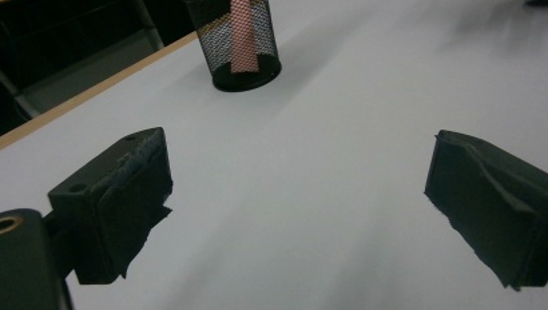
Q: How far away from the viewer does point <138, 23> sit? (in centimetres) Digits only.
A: 164.5
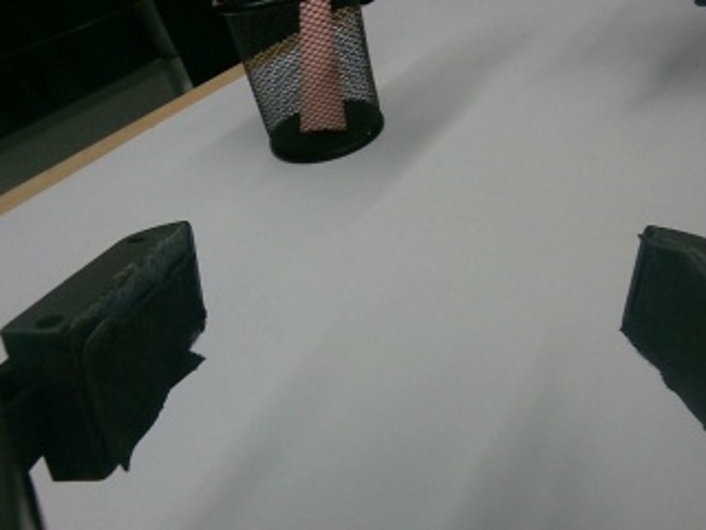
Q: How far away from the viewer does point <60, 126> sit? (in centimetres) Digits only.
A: 155.9
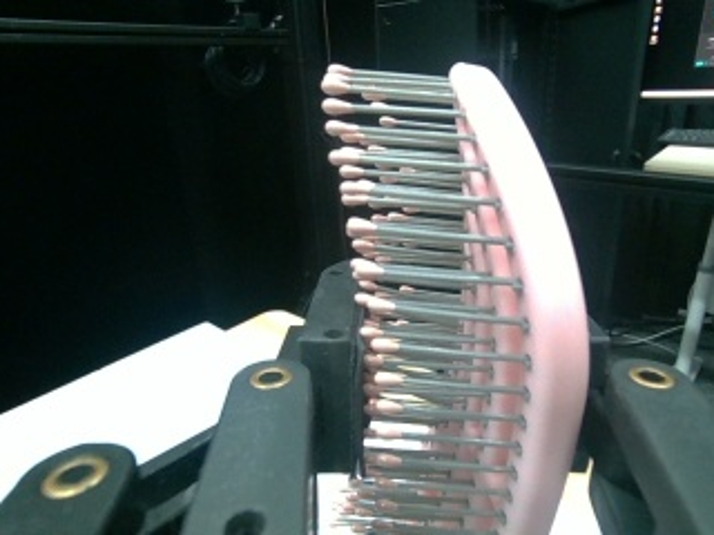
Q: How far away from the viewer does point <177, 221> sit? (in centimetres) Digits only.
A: 125.9
